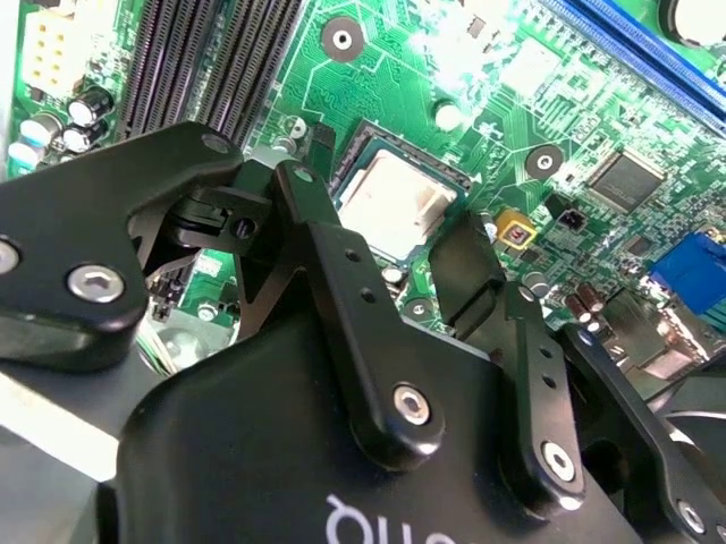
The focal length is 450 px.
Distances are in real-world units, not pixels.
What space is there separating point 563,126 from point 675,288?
0.253 ft

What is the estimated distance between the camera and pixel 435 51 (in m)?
0.129

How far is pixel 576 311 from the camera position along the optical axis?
179 millimetres

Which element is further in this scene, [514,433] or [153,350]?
[153,350]

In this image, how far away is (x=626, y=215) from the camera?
0.161 meters

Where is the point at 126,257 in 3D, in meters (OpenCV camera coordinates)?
(-0.036, -0.002, 0.070)

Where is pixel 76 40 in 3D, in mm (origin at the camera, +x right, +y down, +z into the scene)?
(-76, -62, 119)

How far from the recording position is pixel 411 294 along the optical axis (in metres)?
0.185

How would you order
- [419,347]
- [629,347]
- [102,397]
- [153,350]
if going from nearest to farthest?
[102,397] < [419,347] < [629,347] < [153,350]

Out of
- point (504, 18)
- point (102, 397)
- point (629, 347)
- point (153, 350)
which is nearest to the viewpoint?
point (102, 397)

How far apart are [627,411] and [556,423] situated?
36 millimetres

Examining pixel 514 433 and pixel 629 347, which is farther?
pixel 629 347

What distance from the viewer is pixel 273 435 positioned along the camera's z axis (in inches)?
2.43

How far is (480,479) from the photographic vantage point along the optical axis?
72 millimetres

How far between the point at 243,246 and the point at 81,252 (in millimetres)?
50

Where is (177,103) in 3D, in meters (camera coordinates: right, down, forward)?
(-0.054, -0.049, 0.132)

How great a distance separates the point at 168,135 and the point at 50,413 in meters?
0.062

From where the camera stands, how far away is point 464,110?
0.139 m

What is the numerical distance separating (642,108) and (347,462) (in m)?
0.140

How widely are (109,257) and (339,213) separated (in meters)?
0.093

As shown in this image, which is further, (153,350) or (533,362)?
(153,350)

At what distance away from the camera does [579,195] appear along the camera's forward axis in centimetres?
15.7

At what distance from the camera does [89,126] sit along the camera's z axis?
0.130m
